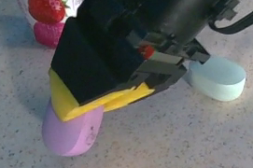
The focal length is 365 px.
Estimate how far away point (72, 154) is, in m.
0.29
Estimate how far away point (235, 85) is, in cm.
34.4
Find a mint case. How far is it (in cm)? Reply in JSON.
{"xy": [217, 79], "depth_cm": 34.7}
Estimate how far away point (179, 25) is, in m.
0.22
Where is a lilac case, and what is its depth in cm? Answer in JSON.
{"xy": [70, 132], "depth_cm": 27.3}
